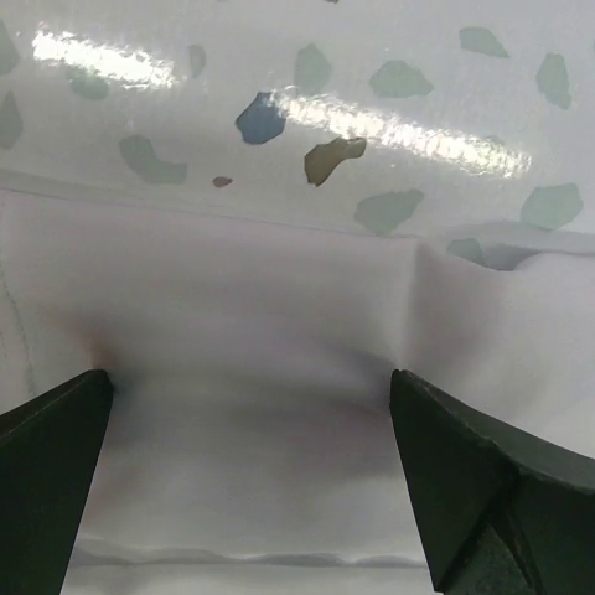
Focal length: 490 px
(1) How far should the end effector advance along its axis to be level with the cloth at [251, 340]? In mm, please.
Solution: approximately 8 mm
